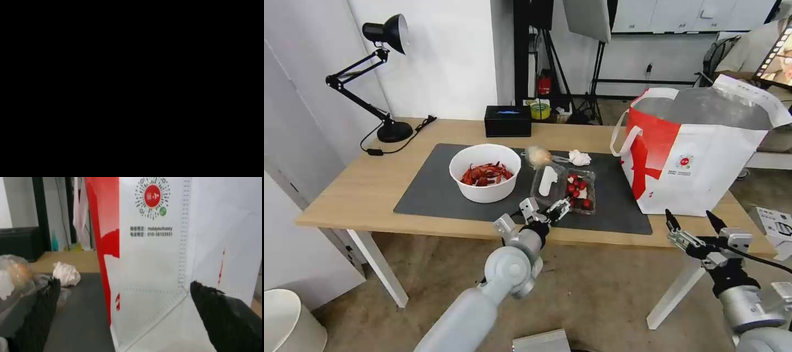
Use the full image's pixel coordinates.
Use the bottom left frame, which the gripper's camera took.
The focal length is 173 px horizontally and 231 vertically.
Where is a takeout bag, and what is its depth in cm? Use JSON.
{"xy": [189, 259], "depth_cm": 24.8}
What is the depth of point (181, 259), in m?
0.249
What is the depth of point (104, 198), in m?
0.266
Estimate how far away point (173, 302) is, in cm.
26.4
